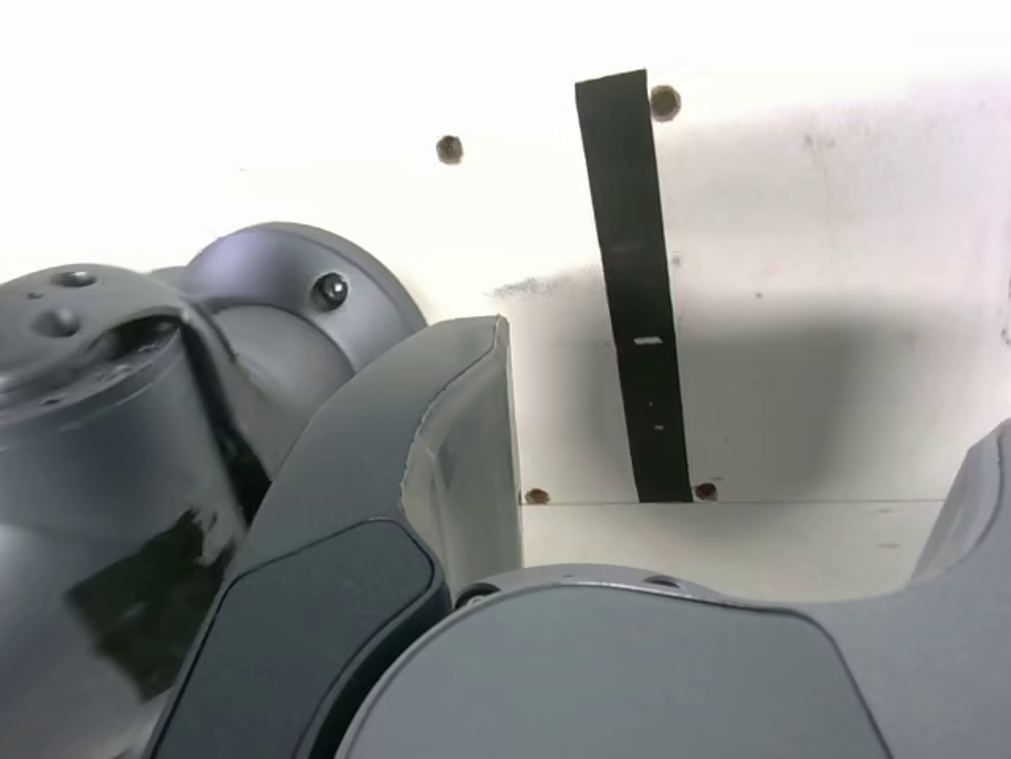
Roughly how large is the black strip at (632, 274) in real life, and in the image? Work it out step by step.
Real size ≈ 14.8 cm
Edge pixels: (610, 76), (658, 500)
Size in the image = sqrt((658 - 610)^2 + (500 - 76)^2) = 427 px
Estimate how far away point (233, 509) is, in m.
0.150
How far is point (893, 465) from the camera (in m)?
0.206
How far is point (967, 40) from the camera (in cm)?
14.8
